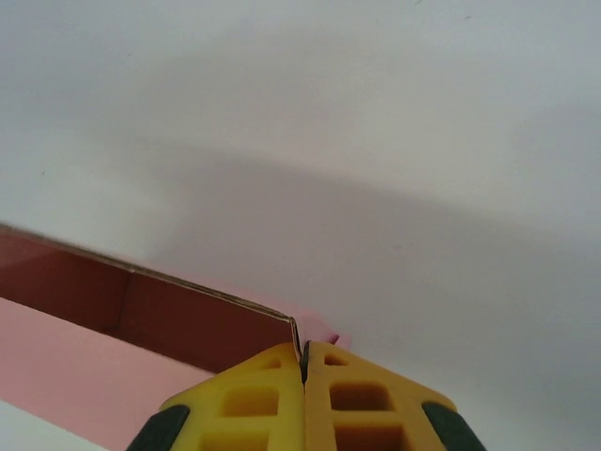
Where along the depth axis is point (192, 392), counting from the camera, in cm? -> 6.9
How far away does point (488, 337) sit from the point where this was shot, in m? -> 0.199
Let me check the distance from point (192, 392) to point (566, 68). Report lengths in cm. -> 30.3
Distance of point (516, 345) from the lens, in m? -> 0.195
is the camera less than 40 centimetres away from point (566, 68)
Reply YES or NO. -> YES
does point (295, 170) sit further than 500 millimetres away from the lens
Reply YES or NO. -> NO
